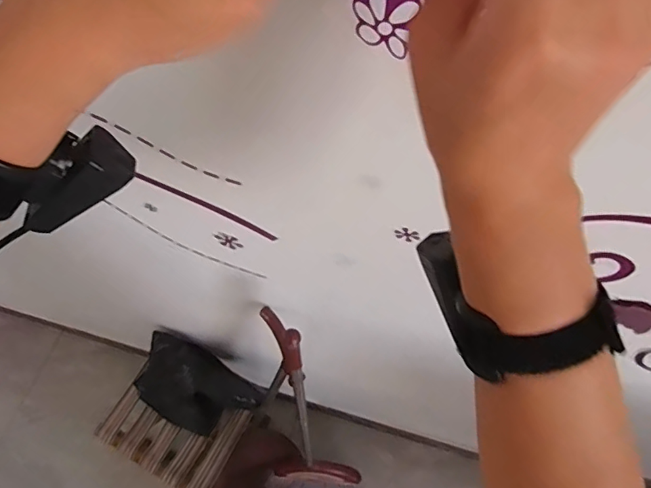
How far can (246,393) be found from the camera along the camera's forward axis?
1.044 m

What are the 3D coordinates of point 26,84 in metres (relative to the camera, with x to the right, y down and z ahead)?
(-0.123, -0.066, 0.191)

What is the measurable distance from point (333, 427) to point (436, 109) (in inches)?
51.12

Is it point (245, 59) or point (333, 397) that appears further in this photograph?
point (333, 397)

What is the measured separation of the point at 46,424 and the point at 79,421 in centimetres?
9.2

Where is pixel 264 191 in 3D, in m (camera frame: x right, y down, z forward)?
(-0.063, -0.054, 0.489)

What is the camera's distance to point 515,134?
0.172m

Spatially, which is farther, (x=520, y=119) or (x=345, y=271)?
(x=345, y=271)

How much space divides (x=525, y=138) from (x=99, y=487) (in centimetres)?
149.4

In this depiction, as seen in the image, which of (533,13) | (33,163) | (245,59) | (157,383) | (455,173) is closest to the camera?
(533,13)

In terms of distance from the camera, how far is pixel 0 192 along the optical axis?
21.7 centimetres

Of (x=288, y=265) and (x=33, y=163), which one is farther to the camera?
(x=288, y=265)

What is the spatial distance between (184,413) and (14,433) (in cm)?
67.4

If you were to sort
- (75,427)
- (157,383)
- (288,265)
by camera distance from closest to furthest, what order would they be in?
(288,265)
(157,383)
(75,427)

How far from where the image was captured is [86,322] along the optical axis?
1.477m

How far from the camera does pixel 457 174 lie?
0.651 feet

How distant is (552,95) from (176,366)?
105.3cm

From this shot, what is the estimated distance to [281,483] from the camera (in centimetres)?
122.8

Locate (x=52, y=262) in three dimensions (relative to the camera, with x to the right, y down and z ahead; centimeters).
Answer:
(-84.0, 5.7, 143.6)

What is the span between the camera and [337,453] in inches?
52.89

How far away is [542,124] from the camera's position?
173 mm

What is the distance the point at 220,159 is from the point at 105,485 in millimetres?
1229

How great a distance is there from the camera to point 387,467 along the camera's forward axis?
130.8 cm
